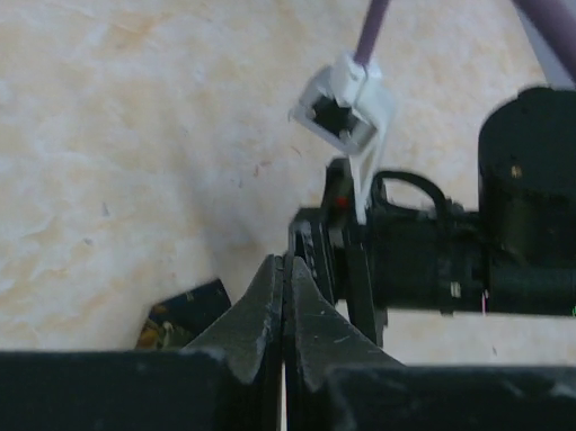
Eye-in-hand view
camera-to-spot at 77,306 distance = 32.1 cm
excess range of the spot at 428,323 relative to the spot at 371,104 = 23.0 cm
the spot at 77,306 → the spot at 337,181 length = 19.1 cm
